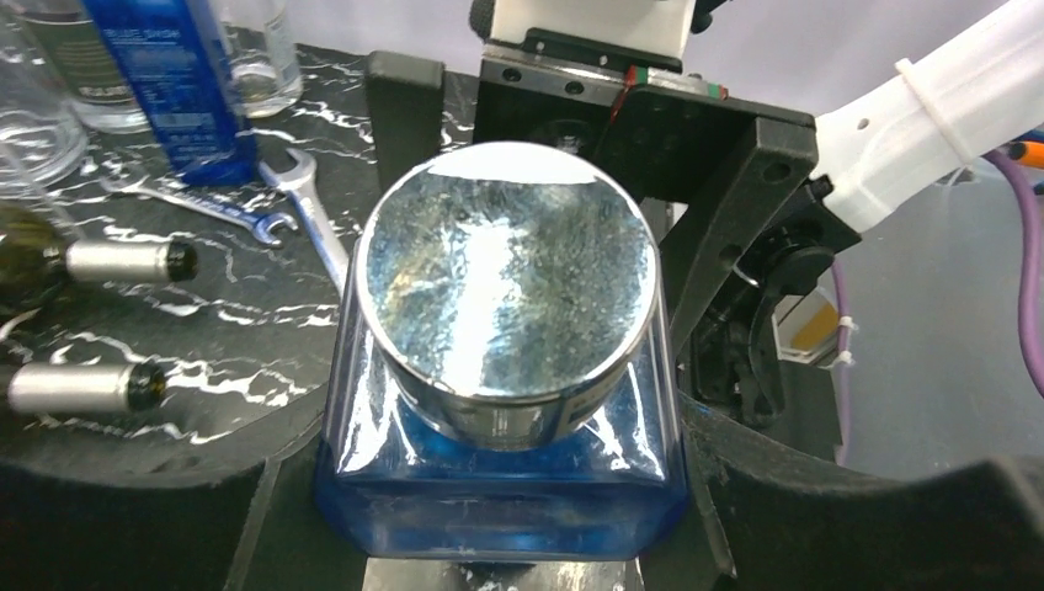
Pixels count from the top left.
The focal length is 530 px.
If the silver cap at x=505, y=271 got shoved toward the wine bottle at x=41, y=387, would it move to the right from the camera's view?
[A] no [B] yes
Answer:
A
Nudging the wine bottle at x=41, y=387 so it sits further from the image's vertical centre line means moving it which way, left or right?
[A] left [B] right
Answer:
A
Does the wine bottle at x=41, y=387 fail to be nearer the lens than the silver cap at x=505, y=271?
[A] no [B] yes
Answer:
B
